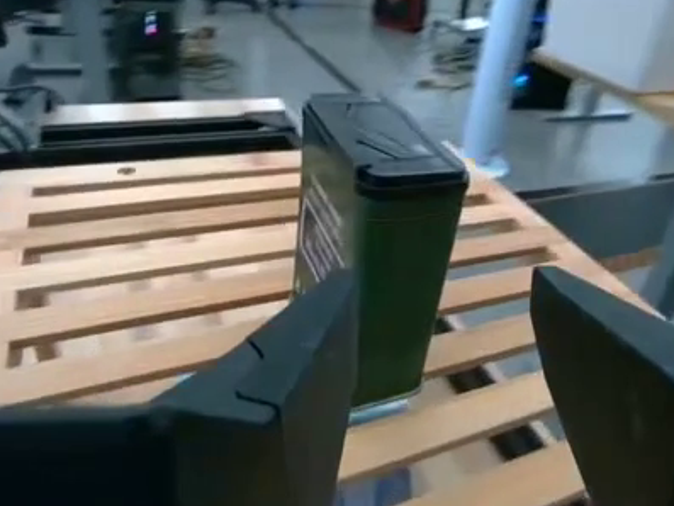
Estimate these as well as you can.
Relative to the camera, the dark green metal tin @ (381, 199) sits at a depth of 13.5cm.
